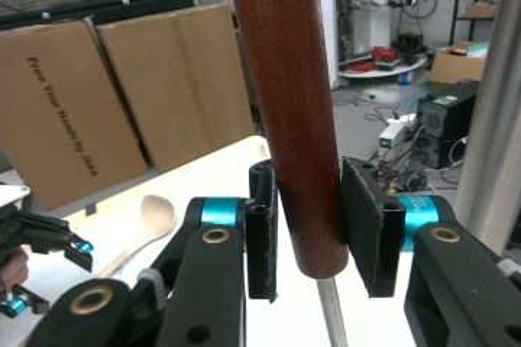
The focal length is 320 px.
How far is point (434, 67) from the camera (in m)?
2.558
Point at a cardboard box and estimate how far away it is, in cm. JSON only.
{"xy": [172, 49], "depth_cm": 182.0}
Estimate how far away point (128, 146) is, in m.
1.968
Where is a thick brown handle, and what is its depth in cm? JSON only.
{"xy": [281, 23], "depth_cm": 7.5}
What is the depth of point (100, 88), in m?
1.764
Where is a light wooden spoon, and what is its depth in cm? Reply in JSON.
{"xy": [157, 207], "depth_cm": 56.0}
